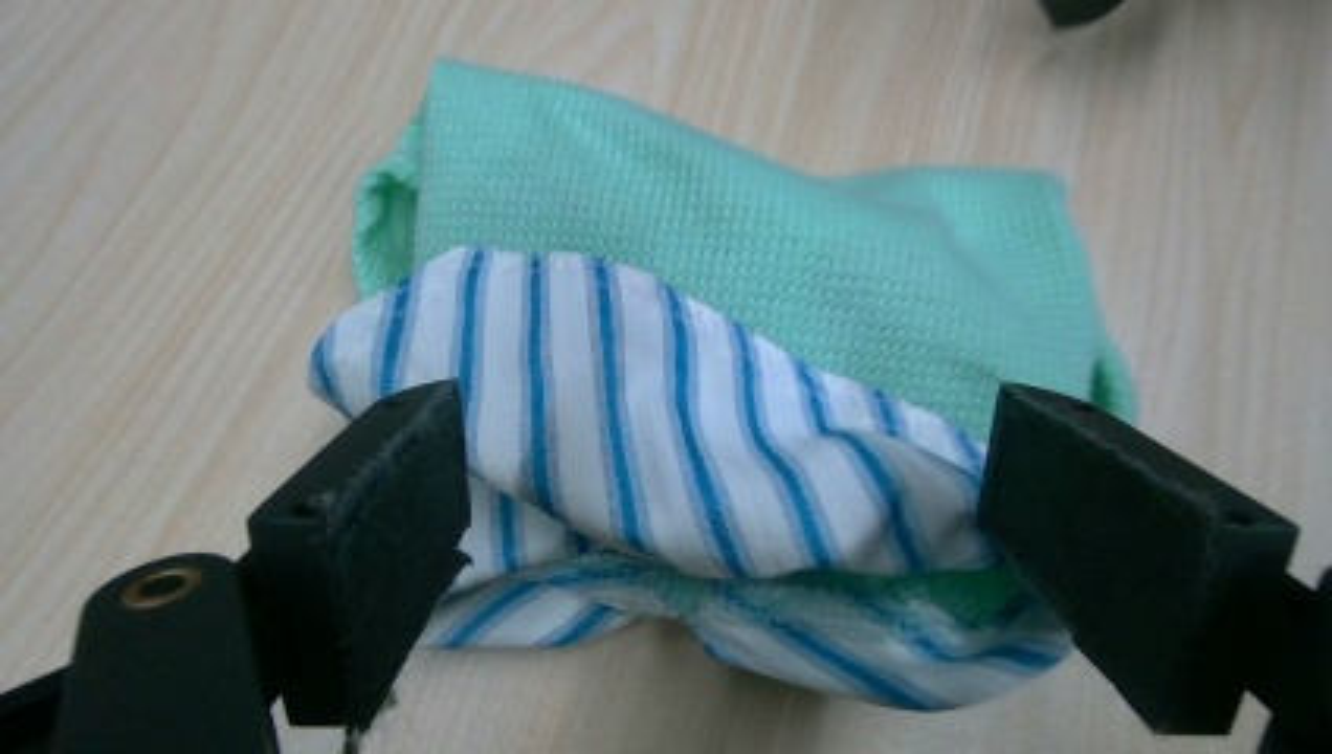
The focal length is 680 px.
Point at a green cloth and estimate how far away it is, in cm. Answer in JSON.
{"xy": [903, 274], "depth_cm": 13.5}
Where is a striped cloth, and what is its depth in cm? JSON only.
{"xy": [714, 491], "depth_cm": 11.0}
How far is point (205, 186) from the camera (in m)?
0.191
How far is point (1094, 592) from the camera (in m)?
0.075
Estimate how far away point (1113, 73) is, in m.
0.200
